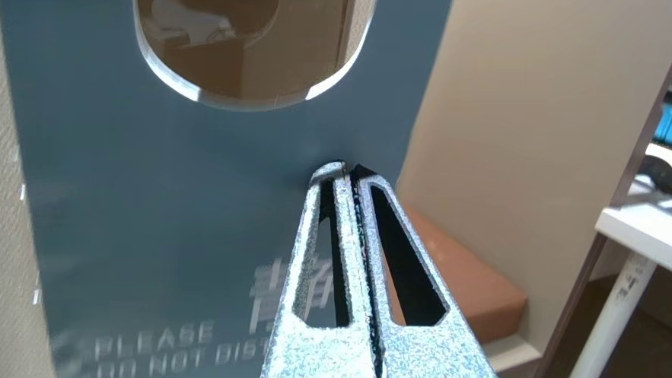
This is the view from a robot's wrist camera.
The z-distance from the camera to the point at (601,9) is 74.9 cm.
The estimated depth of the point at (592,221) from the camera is 78.8 cm.
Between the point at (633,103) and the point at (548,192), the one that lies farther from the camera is the point at (548,192).
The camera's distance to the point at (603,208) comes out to 77.4 cm.
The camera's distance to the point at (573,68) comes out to 79.3 cm.
